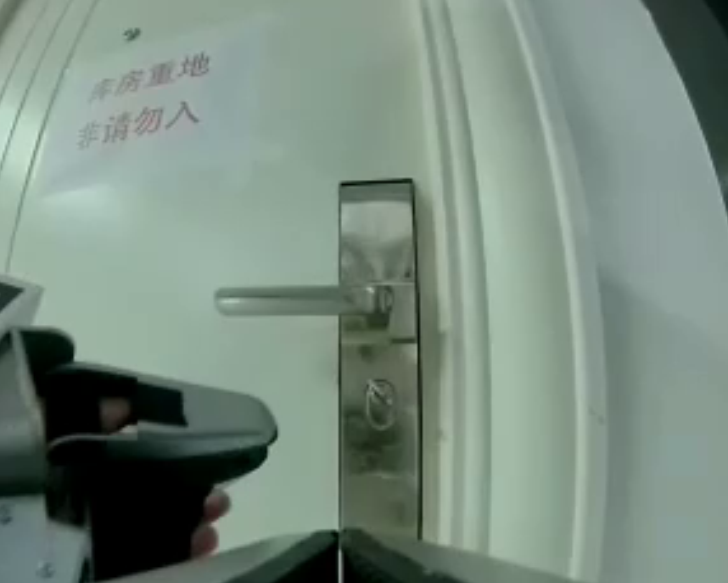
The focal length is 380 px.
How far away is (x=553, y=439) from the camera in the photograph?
0.245 metres

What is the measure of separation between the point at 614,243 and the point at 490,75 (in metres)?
0.188

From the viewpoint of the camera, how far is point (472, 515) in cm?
24.9

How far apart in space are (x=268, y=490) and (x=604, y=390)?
27.9 centimetres

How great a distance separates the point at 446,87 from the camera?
34.8 cm

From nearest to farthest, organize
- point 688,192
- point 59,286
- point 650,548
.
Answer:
1. point 650,548
2. point 688,192
3. point 59,286

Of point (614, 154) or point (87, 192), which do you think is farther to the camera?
point (87, 192)

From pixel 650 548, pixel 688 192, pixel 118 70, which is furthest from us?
pixel 118 70

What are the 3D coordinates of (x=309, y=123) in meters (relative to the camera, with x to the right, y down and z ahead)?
(-0.054, -0.174, 0.385)

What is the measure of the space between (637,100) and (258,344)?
17.76 inches

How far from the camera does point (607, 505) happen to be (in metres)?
0.253

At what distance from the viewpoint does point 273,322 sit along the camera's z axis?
33.4 centimetres

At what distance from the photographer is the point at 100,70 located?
442 millimetres

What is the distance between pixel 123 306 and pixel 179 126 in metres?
0.211

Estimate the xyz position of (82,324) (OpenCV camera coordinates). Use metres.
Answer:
(-0.294, 0.027, 0.346)

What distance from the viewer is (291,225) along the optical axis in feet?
1.171

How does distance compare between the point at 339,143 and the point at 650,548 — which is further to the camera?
the point at 339,143

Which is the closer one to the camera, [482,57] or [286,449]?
[286,449]

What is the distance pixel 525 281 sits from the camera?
281mm

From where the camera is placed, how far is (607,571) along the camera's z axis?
0.238 meters

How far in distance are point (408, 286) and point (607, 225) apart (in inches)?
7.28

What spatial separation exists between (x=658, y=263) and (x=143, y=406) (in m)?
0.392

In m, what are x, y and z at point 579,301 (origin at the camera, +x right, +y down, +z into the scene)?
(0.158, 0.004, 0.265)
